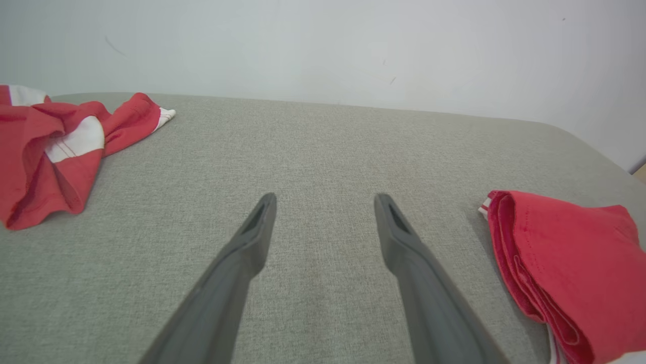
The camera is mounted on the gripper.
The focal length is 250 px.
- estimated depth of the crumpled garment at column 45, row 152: 20.1cm.
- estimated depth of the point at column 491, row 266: 20.9cm.
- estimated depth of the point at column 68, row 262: 16.2cm.
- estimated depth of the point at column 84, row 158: 21.4cm.
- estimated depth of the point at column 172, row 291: 15.9cm.
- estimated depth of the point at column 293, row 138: 29.8cm.
